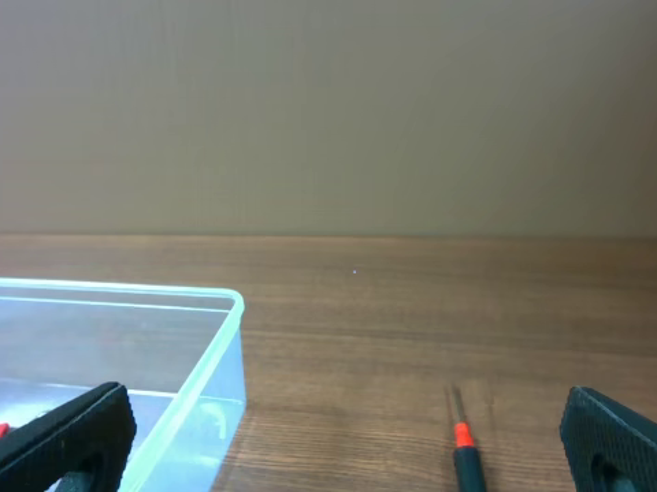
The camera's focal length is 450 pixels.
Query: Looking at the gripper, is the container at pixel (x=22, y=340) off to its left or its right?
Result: Left.
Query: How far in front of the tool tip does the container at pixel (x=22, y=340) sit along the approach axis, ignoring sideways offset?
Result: 22.2 centimetres.
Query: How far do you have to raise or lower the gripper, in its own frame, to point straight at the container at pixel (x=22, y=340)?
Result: 15.1 centimetres down.
